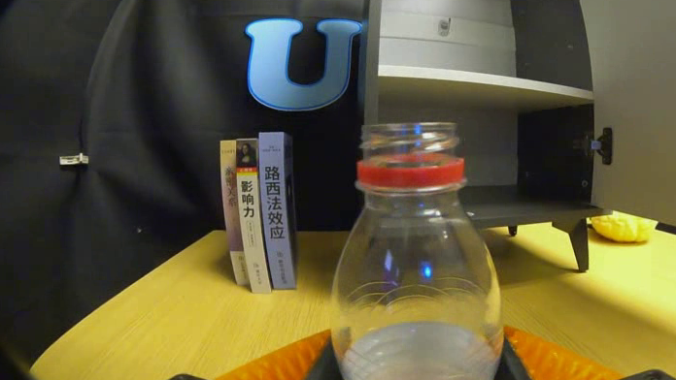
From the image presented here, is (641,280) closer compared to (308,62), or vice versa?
(641,280)

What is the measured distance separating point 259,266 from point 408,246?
0.39 m

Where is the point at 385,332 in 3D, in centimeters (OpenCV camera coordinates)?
(1.3, 5.3, 9.1)

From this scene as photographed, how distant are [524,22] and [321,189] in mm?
681

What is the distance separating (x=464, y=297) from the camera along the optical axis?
8.7 centimetres

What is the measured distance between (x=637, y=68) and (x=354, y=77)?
64.4 cm

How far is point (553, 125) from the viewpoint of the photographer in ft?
1.49

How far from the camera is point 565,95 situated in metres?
0.33

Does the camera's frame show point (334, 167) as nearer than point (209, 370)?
No

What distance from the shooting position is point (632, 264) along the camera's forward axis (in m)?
0.37

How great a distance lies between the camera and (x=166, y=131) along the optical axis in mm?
741

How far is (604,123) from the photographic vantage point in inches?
12.50

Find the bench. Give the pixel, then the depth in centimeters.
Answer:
[185,315], 35.8 centimeters

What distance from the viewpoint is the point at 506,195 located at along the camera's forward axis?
0.49 metres

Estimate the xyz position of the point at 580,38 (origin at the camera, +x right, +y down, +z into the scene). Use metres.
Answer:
(0.390, -0.302, 0.345)

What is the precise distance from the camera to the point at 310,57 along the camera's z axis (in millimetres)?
742

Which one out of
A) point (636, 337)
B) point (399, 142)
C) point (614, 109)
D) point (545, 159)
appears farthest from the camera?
point (545, 159)

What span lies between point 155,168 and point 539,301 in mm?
917
